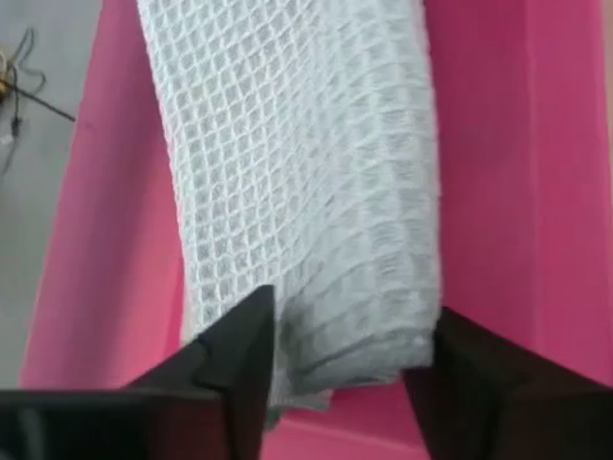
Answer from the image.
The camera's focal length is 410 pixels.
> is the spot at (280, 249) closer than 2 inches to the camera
No
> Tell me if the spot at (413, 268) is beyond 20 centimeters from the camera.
No
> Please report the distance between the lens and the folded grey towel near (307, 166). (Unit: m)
0.115 meters
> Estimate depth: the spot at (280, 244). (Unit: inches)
4.9 inches
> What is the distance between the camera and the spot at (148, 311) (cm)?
20.9 centimeters
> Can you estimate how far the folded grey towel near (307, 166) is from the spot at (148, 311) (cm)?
13.8 centimeters
